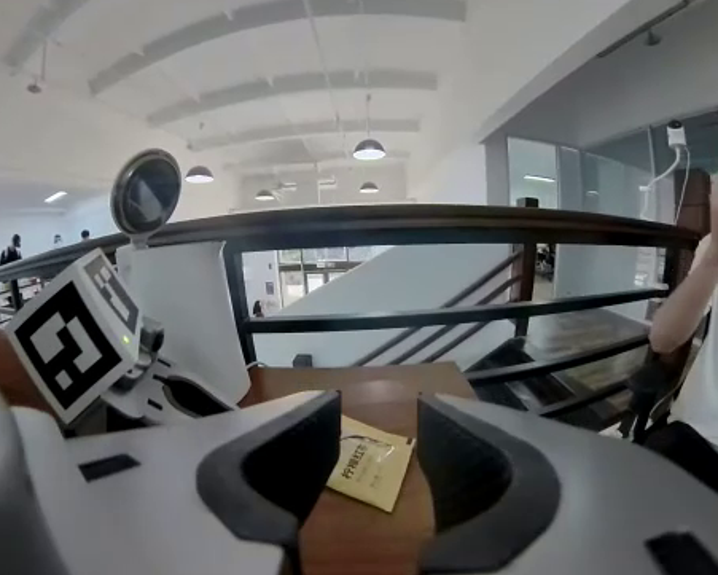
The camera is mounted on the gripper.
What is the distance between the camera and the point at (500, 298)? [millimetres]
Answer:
2067 millimetres
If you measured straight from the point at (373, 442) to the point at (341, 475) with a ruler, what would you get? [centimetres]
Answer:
5.5 centimetres
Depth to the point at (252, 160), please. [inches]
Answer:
202.2 inches
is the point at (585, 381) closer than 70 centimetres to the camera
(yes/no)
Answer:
No
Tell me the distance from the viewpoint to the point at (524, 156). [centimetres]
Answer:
286.0 centimetres
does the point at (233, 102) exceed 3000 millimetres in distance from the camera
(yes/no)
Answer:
Yes
